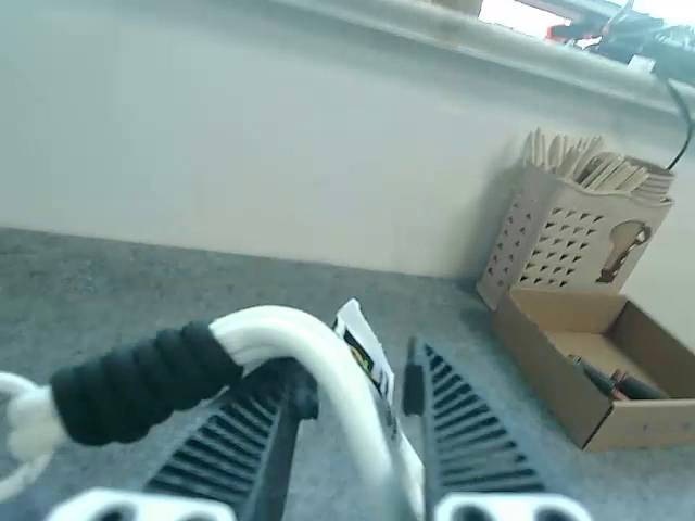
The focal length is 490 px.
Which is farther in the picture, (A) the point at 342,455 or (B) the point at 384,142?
(B) the point at 384,142

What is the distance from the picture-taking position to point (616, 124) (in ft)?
1.833

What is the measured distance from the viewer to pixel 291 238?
0.534m

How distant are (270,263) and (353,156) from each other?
5.71 inches

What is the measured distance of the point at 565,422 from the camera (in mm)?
410

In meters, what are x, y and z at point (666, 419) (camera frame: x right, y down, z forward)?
(0.250, 0.130, 0.401)

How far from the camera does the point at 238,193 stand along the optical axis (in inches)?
19.57

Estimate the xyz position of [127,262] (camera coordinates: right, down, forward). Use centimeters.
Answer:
(-22.0, 0.1, 46.6)

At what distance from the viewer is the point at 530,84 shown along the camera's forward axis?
20.15 inches

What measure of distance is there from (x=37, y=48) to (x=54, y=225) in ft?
0.526

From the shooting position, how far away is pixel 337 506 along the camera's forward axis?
288mm

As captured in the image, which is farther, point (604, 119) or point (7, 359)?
point (604, 119)

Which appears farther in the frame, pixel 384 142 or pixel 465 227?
pixel 465 227

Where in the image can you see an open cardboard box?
(593, 368)

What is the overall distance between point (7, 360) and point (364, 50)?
0.380 meters

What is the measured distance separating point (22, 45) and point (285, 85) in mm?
214

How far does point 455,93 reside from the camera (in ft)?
1.637

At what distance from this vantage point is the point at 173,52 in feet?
1.391
